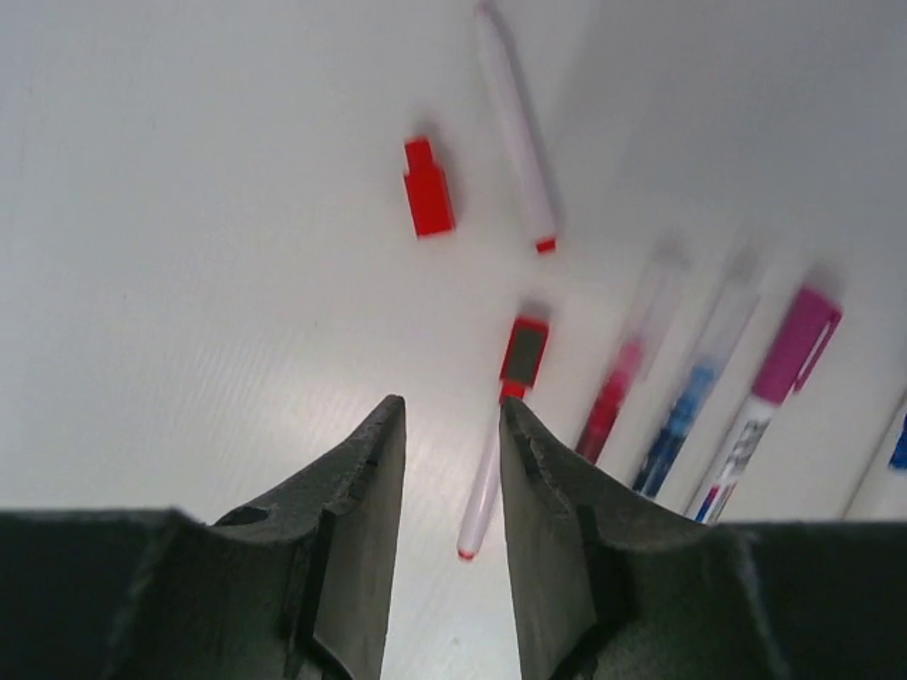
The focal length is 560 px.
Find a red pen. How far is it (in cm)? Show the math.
Position in the image: (656, 301)
Edge pixels: (616, 354), (647, 367)
Size in pixels = √((647 − 616)² + (367 − 354)²) = 34 px
Physical size ≈ 1.2 cm
Distance = focal length × physical size / size in pixels = 560 × 1.2 / 34 = 19.8 cm
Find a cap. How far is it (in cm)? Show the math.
Position in the image: (814, 318)
Edge pixels: (770, 401), (823, 296)
Size in pixels = √((823 − 770)² + (401 − 296)²) = 118 px
Physical size ≈ 3.9 cm
Distance = focal length × physical size / size in pixels = 560 × 3.9 / 118 = 18.5 cm
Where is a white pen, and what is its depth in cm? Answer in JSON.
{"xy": [492, 50], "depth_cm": 18.3}
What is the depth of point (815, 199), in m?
0.180
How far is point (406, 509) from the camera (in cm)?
23.6
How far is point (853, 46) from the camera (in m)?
0.168
